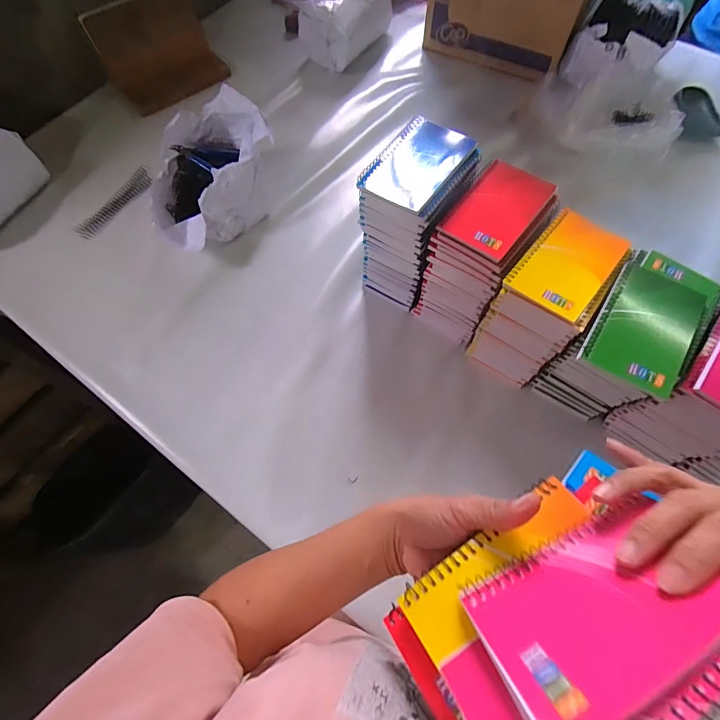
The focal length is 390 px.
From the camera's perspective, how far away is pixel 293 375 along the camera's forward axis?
55.8cm

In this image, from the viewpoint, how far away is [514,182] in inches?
18.02

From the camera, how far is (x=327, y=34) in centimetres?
75.3

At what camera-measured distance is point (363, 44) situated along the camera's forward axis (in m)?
0.792

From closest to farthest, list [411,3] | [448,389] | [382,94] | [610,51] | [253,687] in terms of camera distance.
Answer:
1. [253,687]
2. [448,389]
3. [610,51]
4. [382,94]
5. [411,3]

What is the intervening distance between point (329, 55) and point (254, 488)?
2.681 ft

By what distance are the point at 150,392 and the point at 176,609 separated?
1.134 feet

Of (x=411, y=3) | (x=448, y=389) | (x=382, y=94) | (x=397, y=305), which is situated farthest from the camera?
(x=411, y=3)

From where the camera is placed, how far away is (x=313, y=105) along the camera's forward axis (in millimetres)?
773

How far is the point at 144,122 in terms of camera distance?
784 mm

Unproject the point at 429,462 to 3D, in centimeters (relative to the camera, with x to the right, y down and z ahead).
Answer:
(9.0, 13.4, 51.4)

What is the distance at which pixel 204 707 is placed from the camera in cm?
21.5

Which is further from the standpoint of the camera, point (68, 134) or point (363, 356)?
point (68, 134)

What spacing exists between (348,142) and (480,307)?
46.9 centimetres

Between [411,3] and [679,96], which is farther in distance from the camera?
[411,3]

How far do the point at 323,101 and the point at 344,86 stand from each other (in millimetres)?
64

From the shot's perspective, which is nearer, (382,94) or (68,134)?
(68,134)

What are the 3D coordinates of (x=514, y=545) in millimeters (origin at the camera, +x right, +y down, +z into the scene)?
(97, 116, 247)

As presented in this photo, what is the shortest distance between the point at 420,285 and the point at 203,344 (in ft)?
1.097

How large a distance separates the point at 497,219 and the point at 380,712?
1.424 feet

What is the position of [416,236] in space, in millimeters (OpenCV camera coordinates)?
(66, -144, 457)

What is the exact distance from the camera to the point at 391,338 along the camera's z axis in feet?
1.922

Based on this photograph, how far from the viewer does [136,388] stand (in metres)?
0.560
